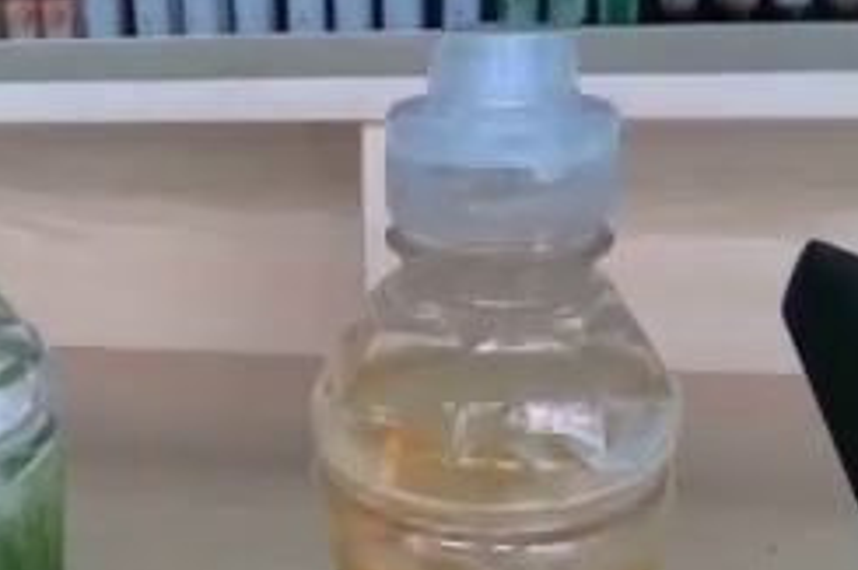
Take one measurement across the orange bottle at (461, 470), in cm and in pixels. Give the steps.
Physical span ≈ 5.7 cm
Endpoints: (320, 470), (674, 470)
Span in the image = 674 - 320 = 354 px
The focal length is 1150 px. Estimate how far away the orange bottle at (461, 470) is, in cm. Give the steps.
Depth = focal length * physical span / span in the image = 1150 * 5.7 / 354 = 18.5 cm
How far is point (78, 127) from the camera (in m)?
0.634
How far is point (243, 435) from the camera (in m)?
0.573
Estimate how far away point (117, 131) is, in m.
0.629
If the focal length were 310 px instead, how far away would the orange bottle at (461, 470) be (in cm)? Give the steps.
Depth = focal length * physical span / span in the image = 310 * 5.7 / 354 = 5.0 cm
